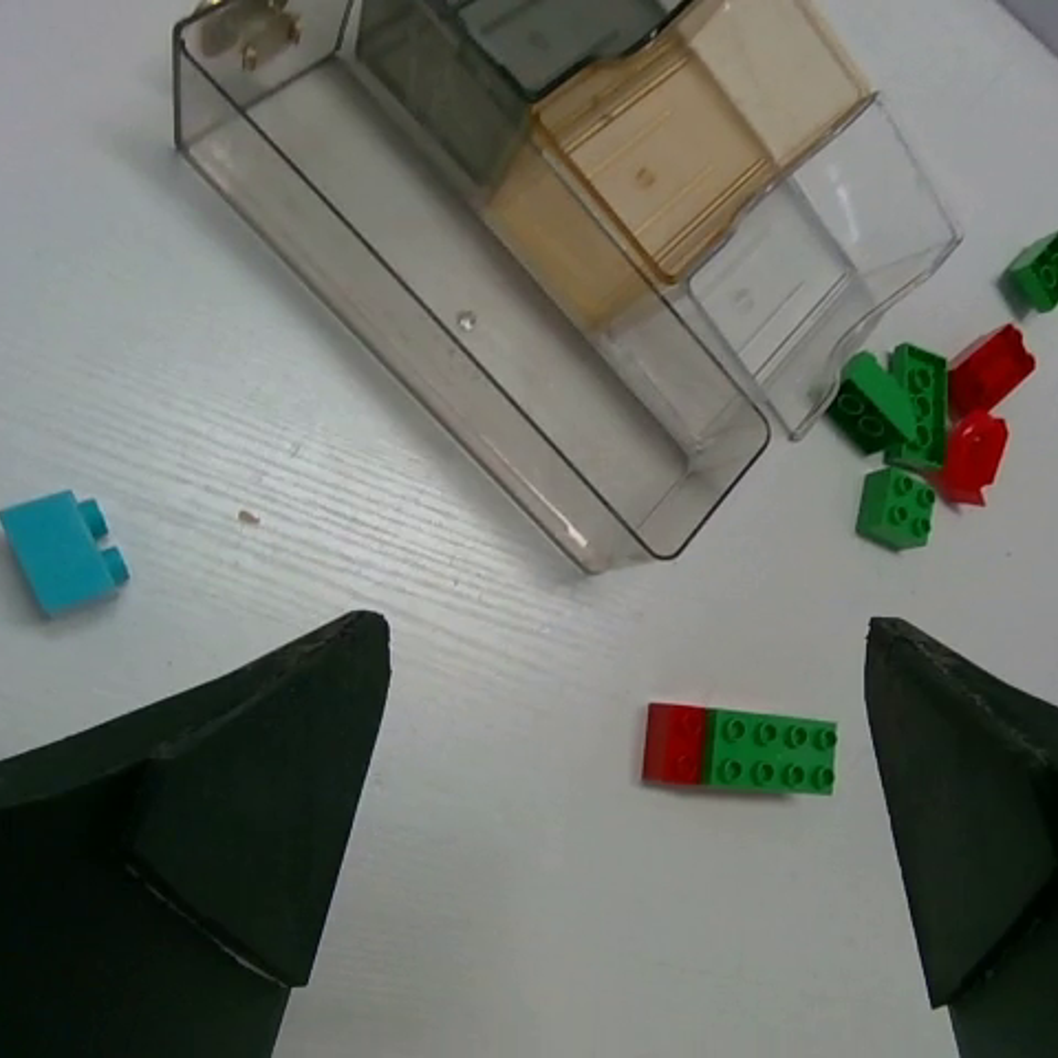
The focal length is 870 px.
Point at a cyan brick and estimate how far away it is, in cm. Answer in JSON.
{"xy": [62, 552], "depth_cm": 25.6}
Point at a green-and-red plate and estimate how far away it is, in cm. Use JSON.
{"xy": [741, 748], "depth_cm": 35.4}
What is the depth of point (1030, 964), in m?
0.084
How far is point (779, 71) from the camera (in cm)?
40.8
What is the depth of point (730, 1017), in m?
0.366
